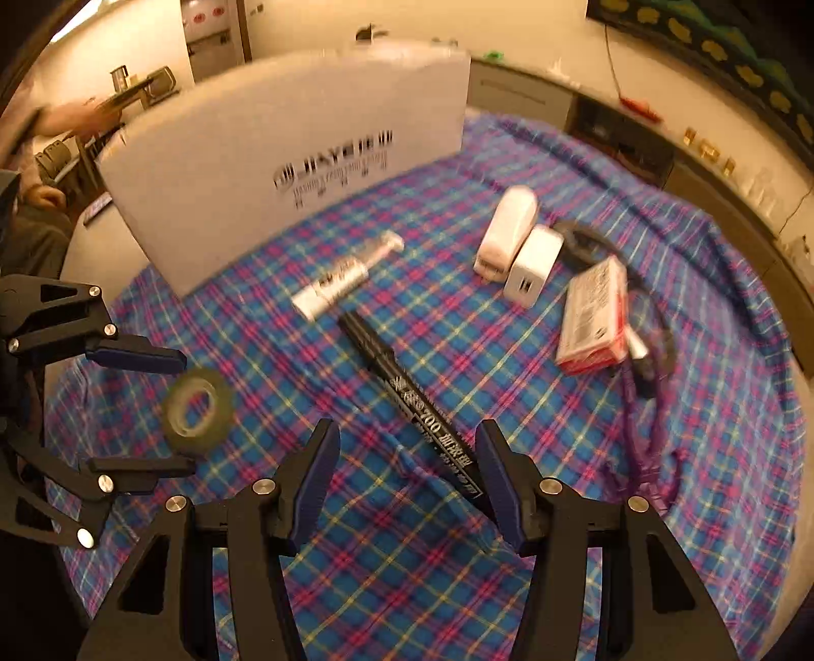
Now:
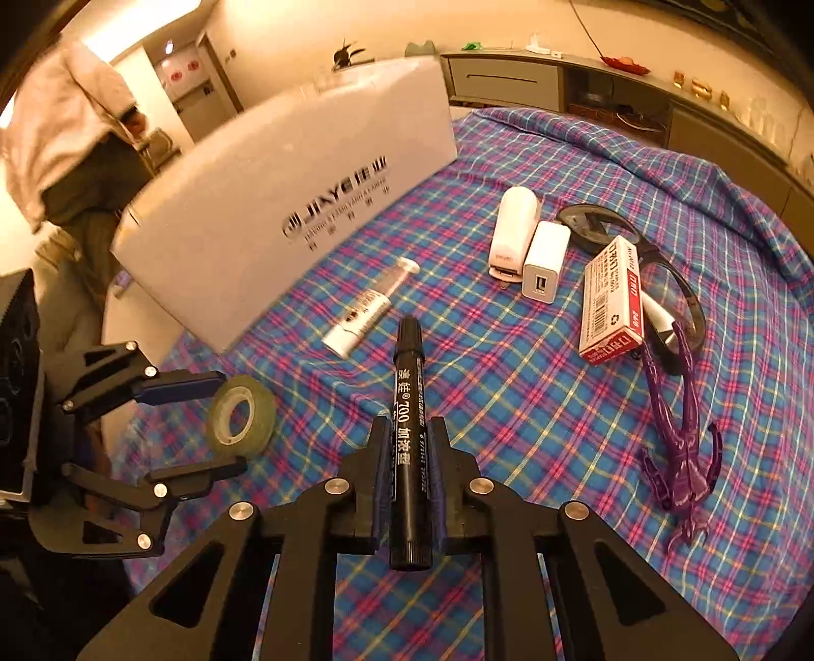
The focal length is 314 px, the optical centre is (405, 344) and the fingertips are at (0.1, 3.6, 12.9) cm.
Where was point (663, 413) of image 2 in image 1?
[632, 432]
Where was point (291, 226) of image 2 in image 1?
[283, 177]
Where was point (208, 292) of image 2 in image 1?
[182, 230]
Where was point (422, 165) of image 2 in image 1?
[425, 150]
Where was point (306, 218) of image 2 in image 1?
[299, 173]
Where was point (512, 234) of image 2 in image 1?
[506, 232]
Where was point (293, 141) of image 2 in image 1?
[307, 96]
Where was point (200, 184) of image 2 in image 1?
[199, 120]
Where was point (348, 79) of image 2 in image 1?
[376, 51]
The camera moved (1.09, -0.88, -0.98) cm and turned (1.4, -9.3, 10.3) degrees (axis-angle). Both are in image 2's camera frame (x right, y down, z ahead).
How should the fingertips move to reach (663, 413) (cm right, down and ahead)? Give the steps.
Match in image 1: (632, 432)
Lens distortion: too large to triangulate
Depth ≈ 10.4 cm
Right of the camera ≈ 11.7 cm
Down from the camera ≈ 3.1 cm
From the fingertips = (right, down, depth) - fingertips = (11.7, 3.1, 10.4) - (0.1, 3.6, 12.9) = (11.6, -0.5, -2.5) cm
Is that point where the fingertips would close? no
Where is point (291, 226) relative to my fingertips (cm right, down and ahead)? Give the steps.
Match in image 1: (283, 177)
Lens distortion: too large to triangulate
Depth ≈ 20.4 cm
Right of the camera ≈ -8.3 cm
Down from the camera ≈ -8.5 cm
From the fingertips = (right, down, depth) - fingertips = (-8.3, -8.5, 20.4) - (0.1, 3.6, 12.9) = (-8.4, -12.1, 7.5) cm
Is that point where the fingertips would close? no
